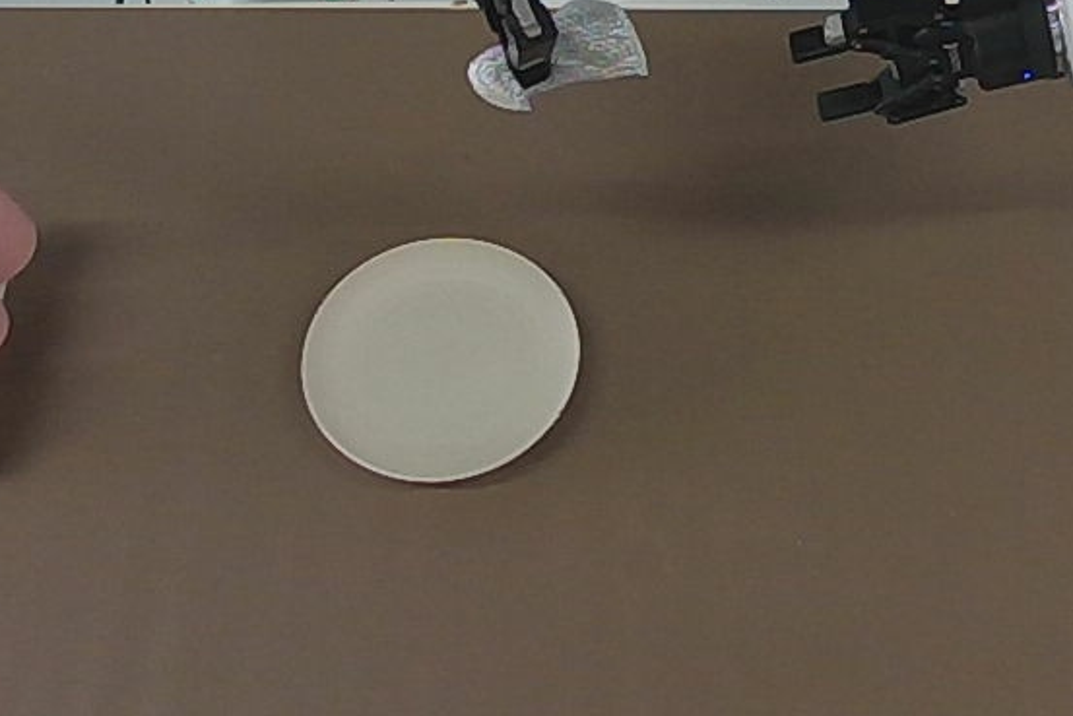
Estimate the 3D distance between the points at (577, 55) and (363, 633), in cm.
44.5
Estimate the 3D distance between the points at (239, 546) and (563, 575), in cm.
24.7
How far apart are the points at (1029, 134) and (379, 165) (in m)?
0.62
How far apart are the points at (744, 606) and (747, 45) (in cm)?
58.2
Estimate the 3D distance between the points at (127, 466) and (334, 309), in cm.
20.1
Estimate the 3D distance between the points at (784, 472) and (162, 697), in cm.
48.6
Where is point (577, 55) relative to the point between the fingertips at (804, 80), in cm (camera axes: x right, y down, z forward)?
-15.8, -1.0, -5.0
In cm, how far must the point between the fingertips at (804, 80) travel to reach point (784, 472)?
31.7
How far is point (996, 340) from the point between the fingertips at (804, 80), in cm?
33.1
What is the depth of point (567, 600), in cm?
88.3
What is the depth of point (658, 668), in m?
0.86
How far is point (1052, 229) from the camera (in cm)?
108.2
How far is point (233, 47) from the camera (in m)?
1.21
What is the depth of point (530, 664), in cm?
85.7
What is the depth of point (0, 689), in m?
0.84
